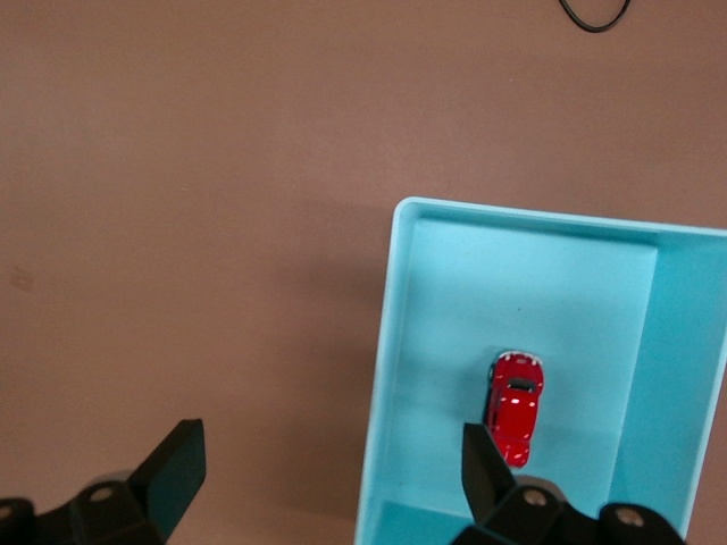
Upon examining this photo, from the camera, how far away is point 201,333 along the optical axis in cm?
47.0

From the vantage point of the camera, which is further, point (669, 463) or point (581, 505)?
point (581, 505)

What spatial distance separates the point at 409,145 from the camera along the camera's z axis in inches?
16.33

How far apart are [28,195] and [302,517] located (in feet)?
1.532

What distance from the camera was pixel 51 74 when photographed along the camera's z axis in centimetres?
46.3

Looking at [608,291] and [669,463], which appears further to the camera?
[608,291]

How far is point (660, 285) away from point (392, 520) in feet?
1.085

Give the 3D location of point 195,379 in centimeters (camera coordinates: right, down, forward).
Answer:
(-18.6, 11.5, 47.8)

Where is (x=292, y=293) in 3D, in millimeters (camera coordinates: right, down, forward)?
(-75, 20, 449)

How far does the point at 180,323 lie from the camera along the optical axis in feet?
1.551

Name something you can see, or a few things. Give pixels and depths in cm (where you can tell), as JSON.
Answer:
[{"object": "toy", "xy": [516, 405], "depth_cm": 38.7}, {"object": "box", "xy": [383, 432]}]

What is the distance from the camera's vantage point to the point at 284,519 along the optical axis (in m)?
0.481

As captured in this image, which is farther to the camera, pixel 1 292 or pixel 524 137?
pixel 1 292

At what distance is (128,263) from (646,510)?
19.65 inches

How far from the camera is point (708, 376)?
1.011 ft

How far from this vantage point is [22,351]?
1.670ft

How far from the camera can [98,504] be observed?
4.00 inches

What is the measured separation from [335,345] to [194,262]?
172 mm
